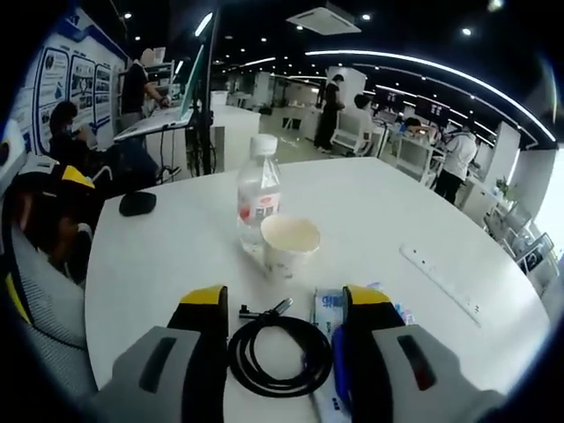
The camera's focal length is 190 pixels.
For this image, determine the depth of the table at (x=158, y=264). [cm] 23.2 cm
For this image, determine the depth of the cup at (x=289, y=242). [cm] 21.6 cm
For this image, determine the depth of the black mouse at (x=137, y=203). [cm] 31.5 cm
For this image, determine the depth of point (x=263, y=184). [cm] 22.5 cm
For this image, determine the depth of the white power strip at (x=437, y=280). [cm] 26.1 cm
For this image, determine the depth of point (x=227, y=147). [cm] 183.0 cm
